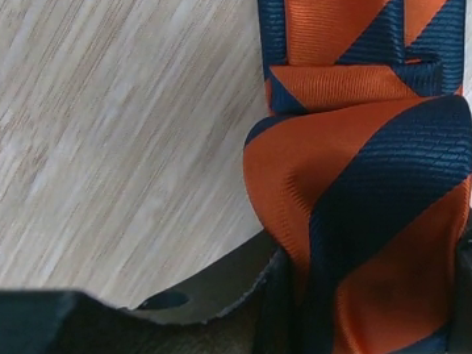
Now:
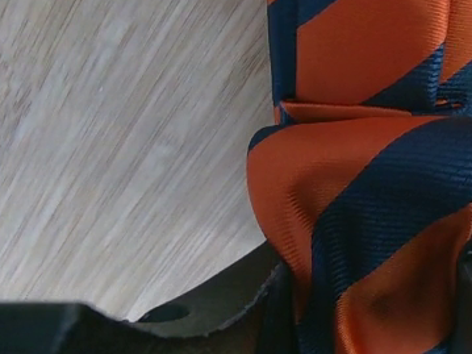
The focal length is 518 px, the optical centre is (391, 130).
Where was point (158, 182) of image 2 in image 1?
[148, 237]
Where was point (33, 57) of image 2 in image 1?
[55, 116]
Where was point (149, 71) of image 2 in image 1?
[146, 127]
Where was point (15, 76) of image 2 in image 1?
[38, 134]
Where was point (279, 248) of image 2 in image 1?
on the gripper
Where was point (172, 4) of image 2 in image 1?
[167, 67]
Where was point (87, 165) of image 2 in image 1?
[88, 219]
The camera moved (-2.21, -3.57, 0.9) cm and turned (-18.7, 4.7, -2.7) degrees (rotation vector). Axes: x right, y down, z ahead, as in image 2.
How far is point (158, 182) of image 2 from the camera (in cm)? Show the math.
Match in image 1: (148, 237)
Lens distortion: small
With the camera's turn undone = (148, 237) rotated by (18.7, -4.7, 2.7) degrees = (96, 54)
Disparity in y = 54 - 182 = -128 px
Pixels from centre = 54 - 130 = -76 px
Depth = (focal length * move down - pixels from centre * move ahead) / disparity = (518 * (-3.57) - (-76) * 0.9) / (-128) = (-1849.26 - (-68.4)) / (-128) = -1780.86 / (-128) = 13.9 cm
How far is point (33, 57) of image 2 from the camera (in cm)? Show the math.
Match in image 1: (55, 116)
Lens distortion: too large to triangulate
Depth by eye ~ 11.4 cm
